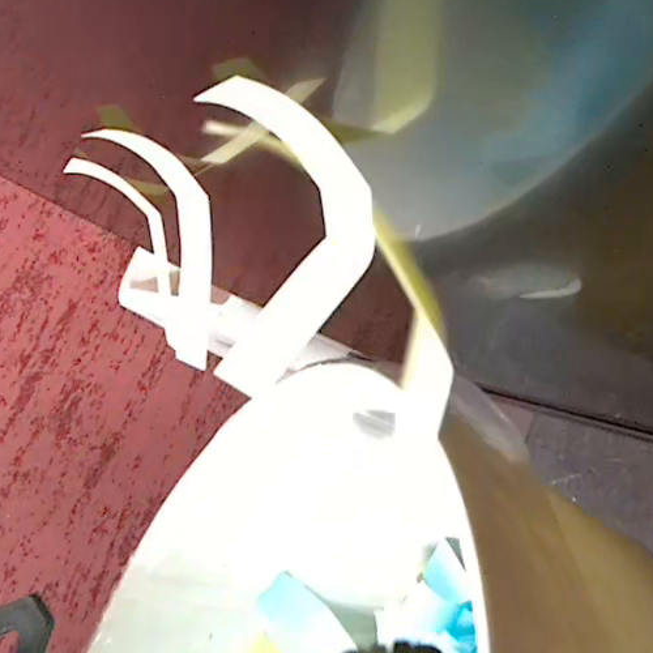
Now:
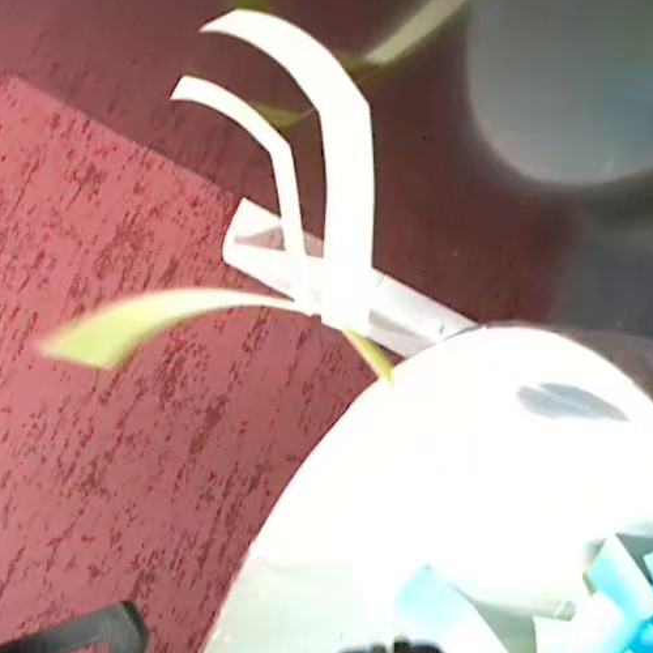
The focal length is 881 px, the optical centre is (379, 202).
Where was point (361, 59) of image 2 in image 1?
[198, 167]
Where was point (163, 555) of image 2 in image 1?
[57, 588]
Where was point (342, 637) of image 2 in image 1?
[211, 638]
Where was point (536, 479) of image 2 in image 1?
[376, 493]
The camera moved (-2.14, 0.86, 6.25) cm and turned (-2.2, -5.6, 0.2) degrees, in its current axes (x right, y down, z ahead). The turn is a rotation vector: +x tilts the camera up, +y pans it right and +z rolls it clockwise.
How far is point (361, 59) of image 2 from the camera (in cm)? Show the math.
Same point in image 1: (198, 167)
Lens distortion: small, but non-square pixels can throw off triangulation
Estimated depth ≈ 17.1 cm
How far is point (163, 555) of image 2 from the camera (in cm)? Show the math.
Same point in image 1: (57, 588)
Lens distortion: small, but non-square pixels can throw off triangulation
Estimated depth ≈ 70.1 cm
